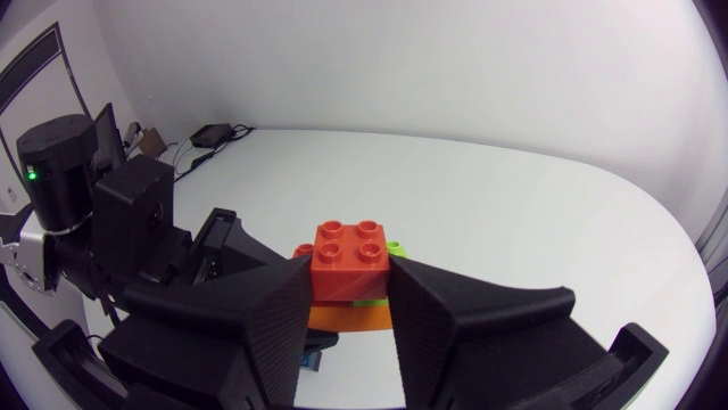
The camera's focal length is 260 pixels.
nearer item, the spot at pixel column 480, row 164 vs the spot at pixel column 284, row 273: the spot at pixel column 284, row 273
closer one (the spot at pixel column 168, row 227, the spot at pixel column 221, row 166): the spot at pixel column 168, row 227
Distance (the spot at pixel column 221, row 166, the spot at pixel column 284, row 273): 867 mm
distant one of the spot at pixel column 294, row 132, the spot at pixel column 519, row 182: the spot at pixel column 294, row 132
